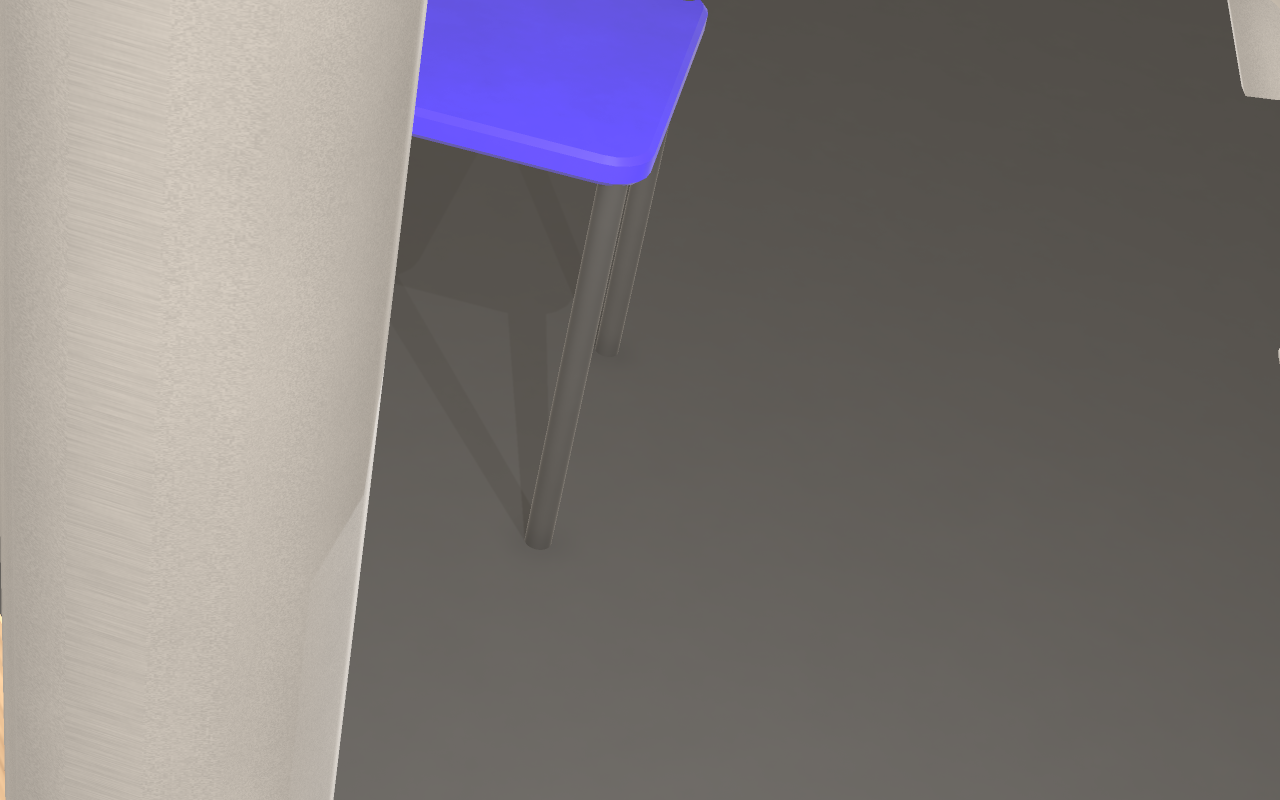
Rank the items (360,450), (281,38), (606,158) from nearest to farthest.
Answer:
(281,38) → (360,450) → (606,158)

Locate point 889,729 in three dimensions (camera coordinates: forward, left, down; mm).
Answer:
(1918, -241, 319)

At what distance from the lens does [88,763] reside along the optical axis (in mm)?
406

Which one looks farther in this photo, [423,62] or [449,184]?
[449,184]

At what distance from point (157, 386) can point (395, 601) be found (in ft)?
5.258

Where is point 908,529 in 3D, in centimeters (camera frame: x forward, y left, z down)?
(218.6, -29.6, 14.3)

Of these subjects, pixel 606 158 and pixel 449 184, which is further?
pixel 449 184

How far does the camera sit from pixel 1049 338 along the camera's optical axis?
2.582 meters

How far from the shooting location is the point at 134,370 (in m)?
0.347

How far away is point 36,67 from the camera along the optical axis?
0.323m

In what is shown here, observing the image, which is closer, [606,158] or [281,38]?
[281,38]

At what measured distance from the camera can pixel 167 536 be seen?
36.9cm

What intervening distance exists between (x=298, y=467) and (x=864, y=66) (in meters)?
2.879

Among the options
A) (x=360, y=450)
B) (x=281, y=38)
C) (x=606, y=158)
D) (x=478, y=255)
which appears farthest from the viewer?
(x=478, y=255)

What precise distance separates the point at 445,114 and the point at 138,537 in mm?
1444

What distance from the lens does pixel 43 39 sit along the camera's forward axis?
1.047 feet

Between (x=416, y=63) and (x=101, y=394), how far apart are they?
81 millimetres

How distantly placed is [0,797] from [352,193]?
1.669ft

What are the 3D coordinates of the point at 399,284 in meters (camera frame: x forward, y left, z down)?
(2.391, 0.290, -0.139)

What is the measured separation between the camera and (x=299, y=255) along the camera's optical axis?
34.2 cm

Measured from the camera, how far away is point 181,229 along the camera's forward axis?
0.330m

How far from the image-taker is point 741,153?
9.319 ft

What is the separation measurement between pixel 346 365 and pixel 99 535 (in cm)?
5.7
